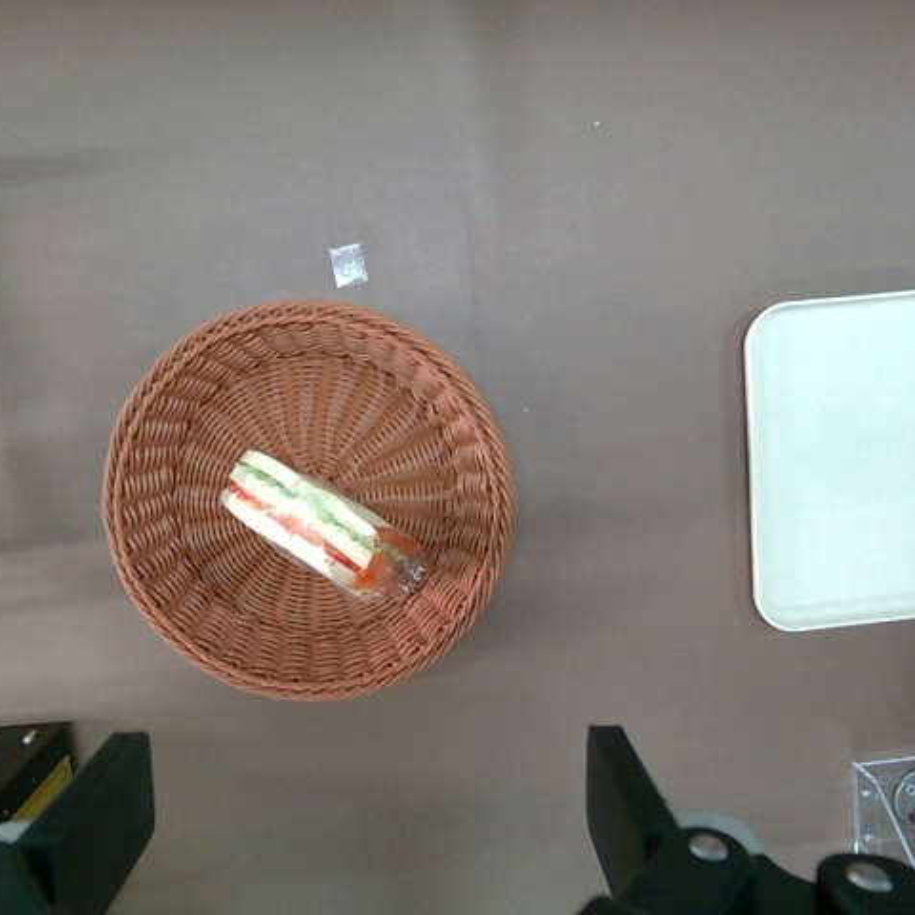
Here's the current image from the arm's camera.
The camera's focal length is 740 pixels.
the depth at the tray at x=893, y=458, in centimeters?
Looks like 58.9 cm.

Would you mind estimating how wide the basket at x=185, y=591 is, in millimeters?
Roughly 294 mm.

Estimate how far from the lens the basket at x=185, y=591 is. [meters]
0.569 m.

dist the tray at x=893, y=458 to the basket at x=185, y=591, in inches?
Around 22.4 in, point to point.

